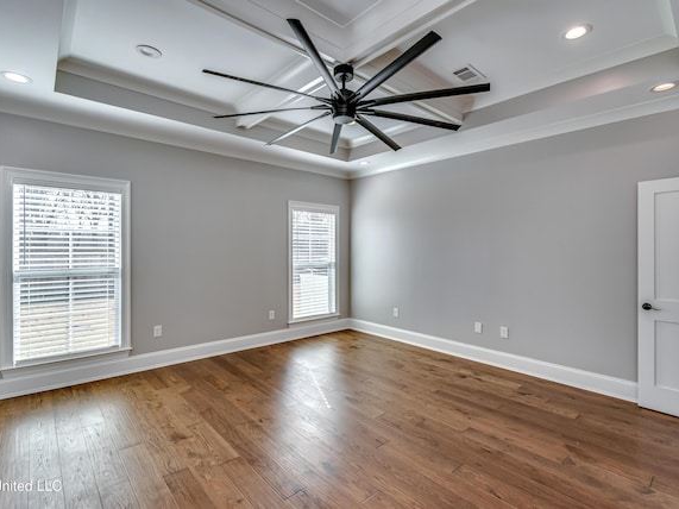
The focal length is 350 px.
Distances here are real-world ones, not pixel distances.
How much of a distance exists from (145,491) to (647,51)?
4.63 meters

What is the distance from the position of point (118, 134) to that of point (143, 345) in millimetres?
2362

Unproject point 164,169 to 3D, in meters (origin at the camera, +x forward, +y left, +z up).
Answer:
(4.11, 2.08, 1.01)

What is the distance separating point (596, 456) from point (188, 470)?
2.72 metres

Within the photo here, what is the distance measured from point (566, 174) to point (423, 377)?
264 cm

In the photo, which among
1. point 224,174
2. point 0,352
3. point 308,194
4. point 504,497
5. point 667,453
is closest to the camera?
point 504,497

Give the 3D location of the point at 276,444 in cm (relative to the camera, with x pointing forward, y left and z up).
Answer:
(250, 46, -137)

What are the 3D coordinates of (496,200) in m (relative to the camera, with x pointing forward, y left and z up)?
(4.23, -1.91, 0.66)

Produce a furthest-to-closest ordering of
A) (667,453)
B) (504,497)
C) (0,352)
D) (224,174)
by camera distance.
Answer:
(224,174) > (0,352) > (667,453) > (504,497)

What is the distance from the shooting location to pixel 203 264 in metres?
4.45

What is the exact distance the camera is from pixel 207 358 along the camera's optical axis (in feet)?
14.4

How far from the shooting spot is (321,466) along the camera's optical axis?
7.39 feet

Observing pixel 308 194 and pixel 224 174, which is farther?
pixel 308 194

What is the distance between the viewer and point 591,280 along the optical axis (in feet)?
11.5

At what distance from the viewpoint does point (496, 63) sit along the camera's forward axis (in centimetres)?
295

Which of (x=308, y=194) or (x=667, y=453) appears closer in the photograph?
(x=667, y=453)

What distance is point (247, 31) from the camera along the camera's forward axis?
8.21ft

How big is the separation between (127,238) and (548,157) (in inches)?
185

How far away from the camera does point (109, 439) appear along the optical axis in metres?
2.55

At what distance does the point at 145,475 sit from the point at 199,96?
11.0ft

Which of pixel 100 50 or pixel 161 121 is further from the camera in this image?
pixel 161 121

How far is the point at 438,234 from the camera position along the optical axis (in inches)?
190

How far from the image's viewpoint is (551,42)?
8.71 ft
